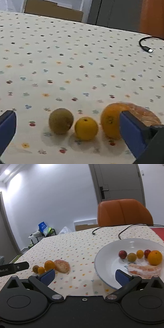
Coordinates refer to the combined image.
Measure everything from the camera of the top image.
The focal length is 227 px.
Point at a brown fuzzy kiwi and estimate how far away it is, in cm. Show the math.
Location: (61, 120)
Opposite edges: (48, 121), (73, 121)
Apparent size = 73 − 48 = 25 px
True size ≈ 2.6 cm
Distance from the camera = focal length × true size / apparent size = 227 × 2.6 / 25 = 23.6 cm
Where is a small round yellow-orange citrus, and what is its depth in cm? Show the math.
Location: (85, 128)
Opposite edges: (74, 129), (98, 129)
Apparent size = 98 − 74 = 24 px
True size ≈ 2.5 cm
Distance from the camera = focal length × true size / apparent size = 227 × 2.5 / 24 = 23.6 cm
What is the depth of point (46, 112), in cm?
26.1
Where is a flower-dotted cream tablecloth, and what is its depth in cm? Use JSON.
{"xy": [16, 64], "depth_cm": 34.0}
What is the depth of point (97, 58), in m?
0.410
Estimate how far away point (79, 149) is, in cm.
22.1
